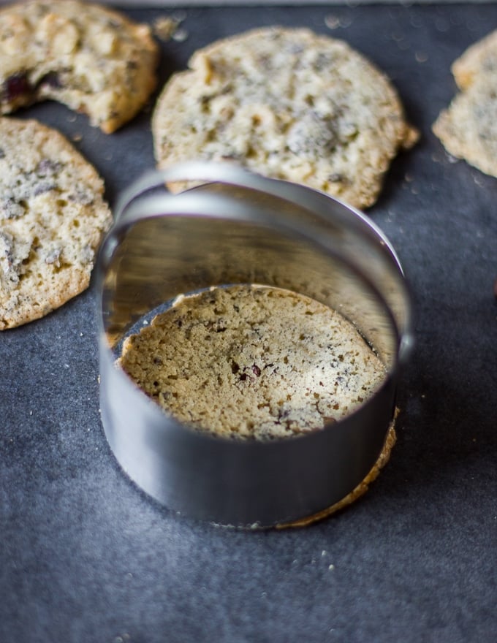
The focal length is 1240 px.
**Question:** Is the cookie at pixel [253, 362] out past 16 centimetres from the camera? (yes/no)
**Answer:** yes

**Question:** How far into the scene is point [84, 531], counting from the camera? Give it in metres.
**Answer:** 0.279 metres

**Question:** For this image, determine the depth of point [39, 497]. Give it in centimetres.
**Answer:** 28.3 centimetres

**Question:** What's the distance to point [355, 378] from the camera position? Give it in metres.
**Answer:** 0.297 metres

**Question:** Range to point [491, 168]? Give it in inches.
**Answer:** 13.6 inches

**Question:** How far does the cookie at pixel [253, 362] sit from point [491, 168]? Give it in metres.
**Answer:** 0.096 metres

